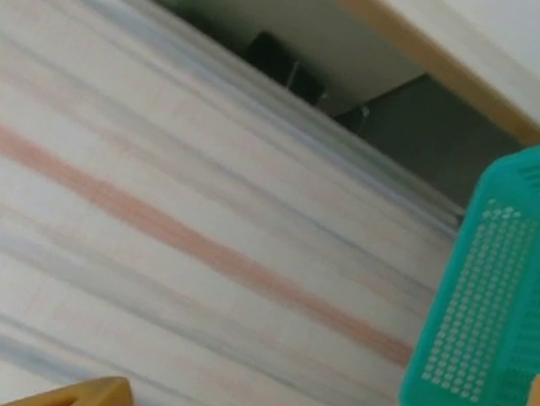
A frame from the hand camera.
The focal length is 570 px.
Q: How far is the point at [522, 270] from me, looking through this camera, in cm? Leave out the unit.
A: 71.2
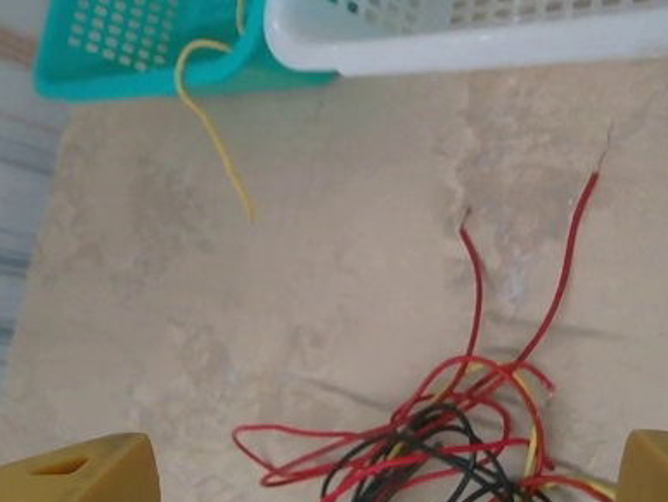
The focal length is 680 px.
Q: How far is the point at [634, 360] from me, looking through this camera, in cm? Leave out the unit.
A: 30.6
